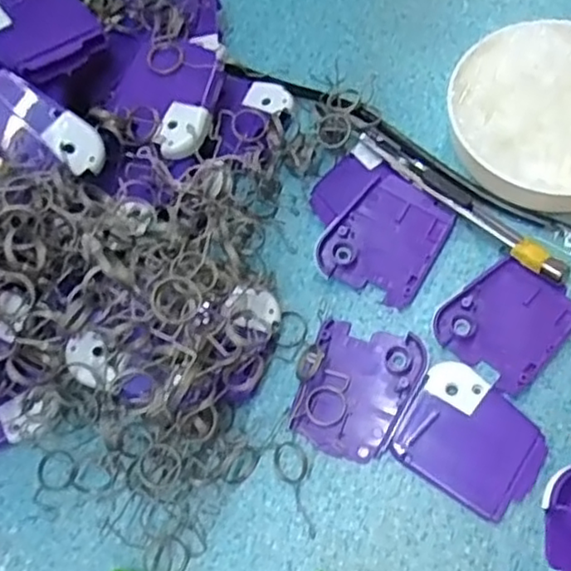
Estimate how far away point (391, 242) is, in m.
0.32
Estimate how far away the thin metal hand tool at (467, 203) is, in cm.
32.8
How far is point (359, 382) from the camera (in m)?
0.30
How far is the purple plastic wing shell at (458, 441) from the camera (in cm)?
28.9
